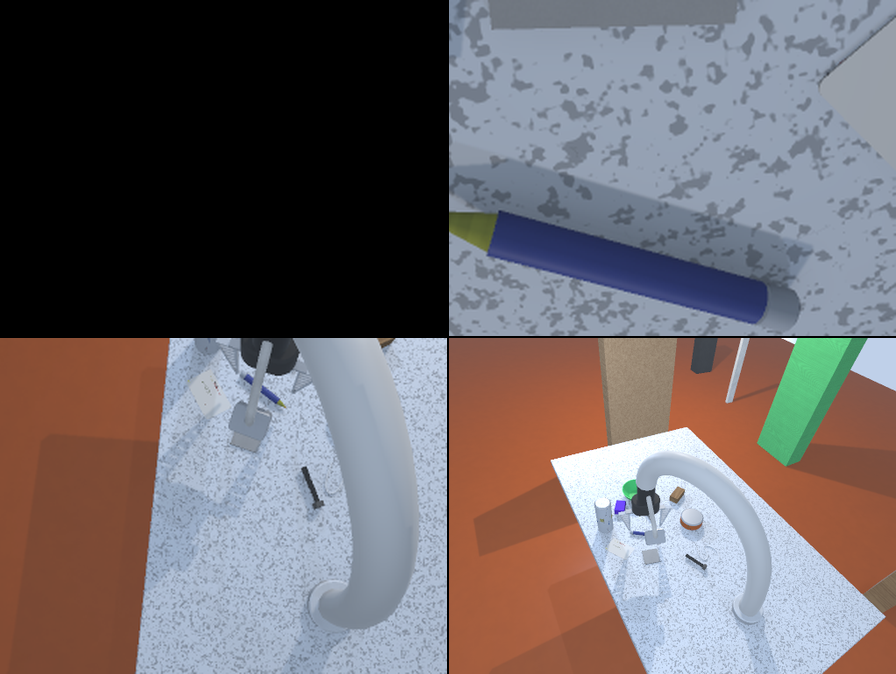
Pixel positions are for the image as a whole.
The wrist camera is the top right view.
<question>What depth does the camera see point 497,289 at?</question>
<answer>165 mm</answer>
<question>How far does the marker at 622,268 lie from the point of view of this shot?</question>
<answer>151 mm</answer>
<question>Tell me the distance from the camera to point 589,220.</question>
<answer>156 mm</answer>
<question>How far does the camera sit from point 696,80?</question>
<answer>139 mm</answer>
<question>Is point 720,296 nearer to the point the photo was taken from than point 457,119? Write 1 for yes and 0 for no.</question>
<answer>0</answer>
<question>How far from the camera would you say point 788,80 is?</question>
<answer>141 mm</answer>
<question>Point 589,266 — depth?</question>
<answer>148 mm</answer>
